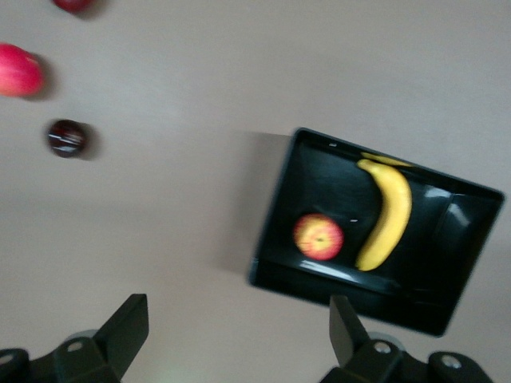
Turned upside down by a half turn, would the image show the banana at (387, 231) in its left half?
yes
Gust hitting the banana at (387, 231) on its centre-facing side: would it move right or left in the photo?
right
To grab the apple at (318, 237), should the gripper head right or left in the camera's view?
right
